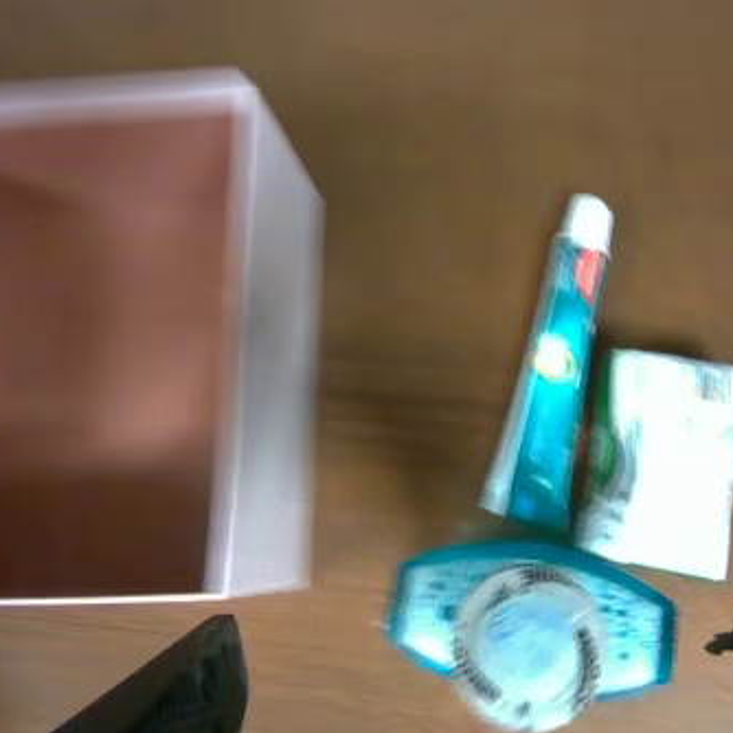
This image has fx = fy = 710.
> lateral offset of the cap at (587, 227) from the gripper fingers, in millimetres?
right 55 mm
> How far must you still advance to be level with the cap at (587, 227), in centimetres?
about 25.0 cm
